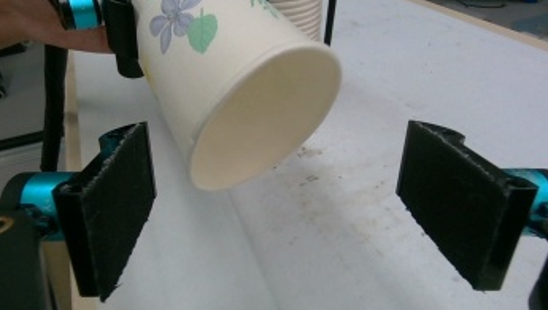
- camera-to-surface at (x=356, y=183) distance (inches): 10.2
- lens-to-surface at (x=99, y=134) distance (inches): 12.4
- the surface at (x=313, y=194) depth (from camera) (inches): 9.9
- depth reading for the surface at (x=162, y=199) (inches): 9.9
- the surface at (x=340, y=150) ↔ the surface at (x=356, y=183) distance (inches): 1.6
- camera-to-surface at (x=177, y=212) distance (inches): 9.5
